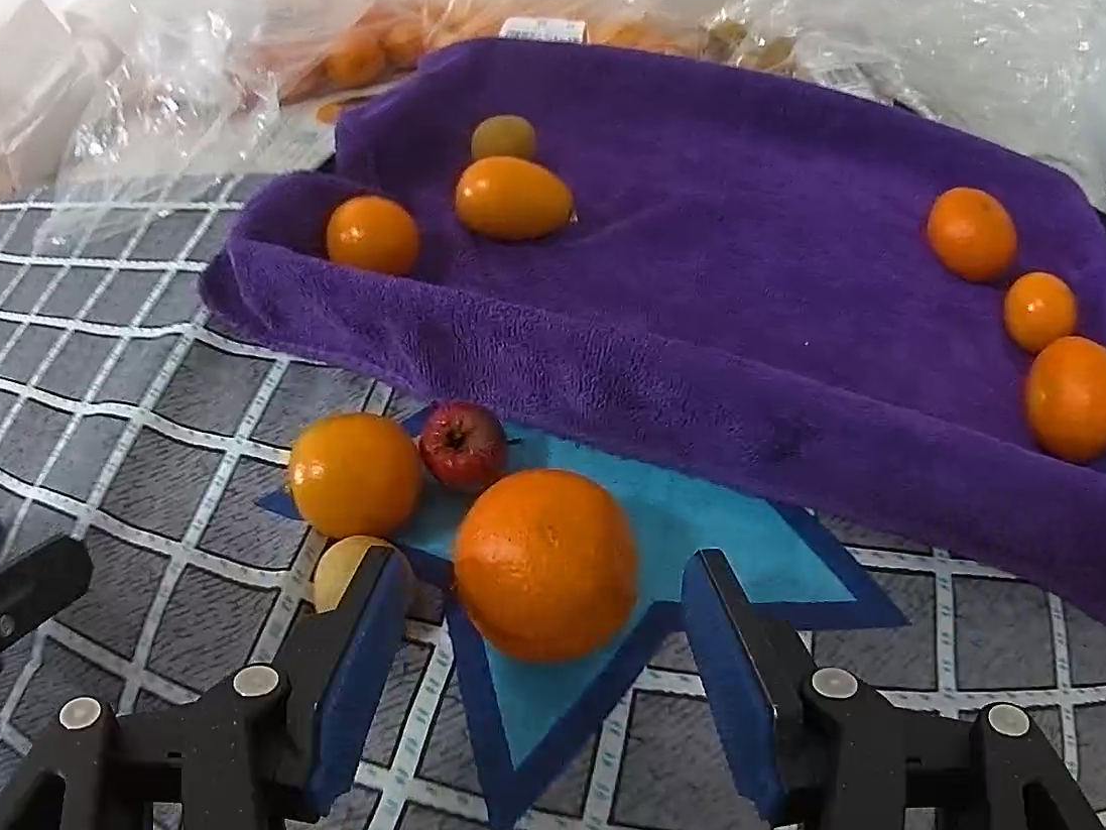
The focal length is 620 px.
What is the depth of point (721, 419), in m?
0.15
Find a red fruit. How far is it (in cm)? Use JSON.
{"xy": [462, 438], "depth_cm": 15.4}
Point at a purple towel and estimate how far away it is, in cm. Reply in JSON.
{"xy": [747, 315], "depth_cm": 19.6}
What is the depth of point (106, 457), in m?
0.17
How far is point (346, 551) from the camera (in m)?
0.13
